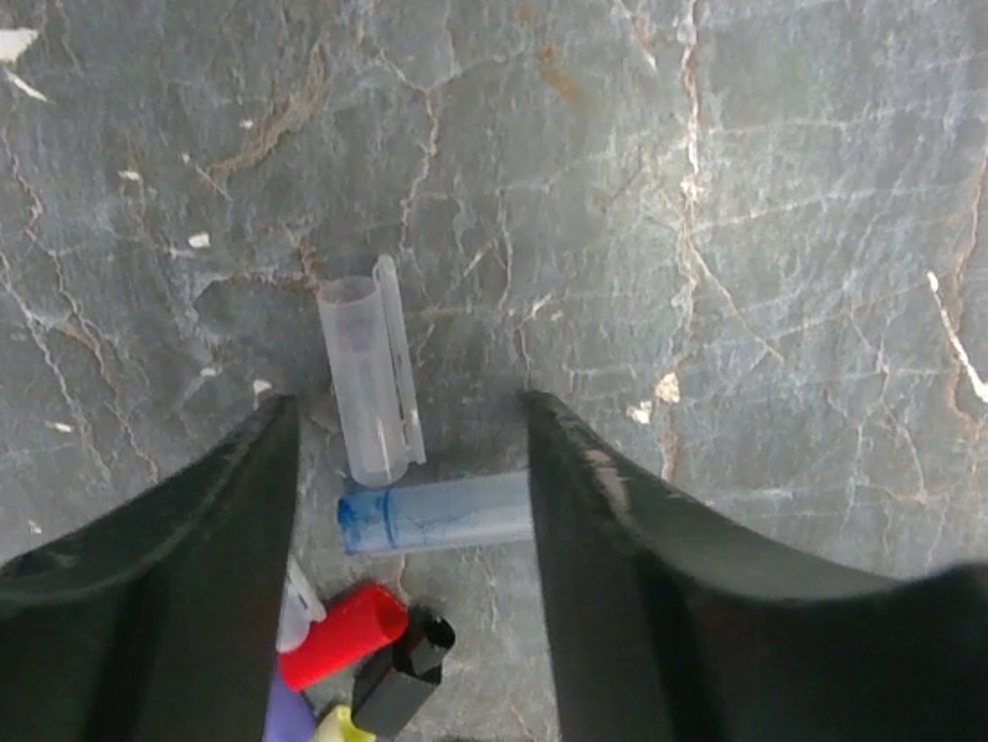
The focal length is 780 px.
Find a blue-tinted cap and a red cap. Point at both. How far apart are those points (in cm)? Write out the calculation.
Blue-tinted cap: at (440, 512), depth: about 15.7 cm
Red cap: at (341, 634), depth: about 17.3 cm
Gap in the image plane: about 3.8 cm
Depth gap = 17.3 - 15.7 = 1.6 cm
Straight-line distance = sqrt(gap in the image plane^2 + depth gap^2) = sqrt(3.8^2 + 1.6^2) = 4.1 cm
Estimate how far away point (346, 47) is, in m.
0.122
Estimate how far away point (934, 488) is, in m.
0.158
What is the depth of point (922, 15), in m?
0.117
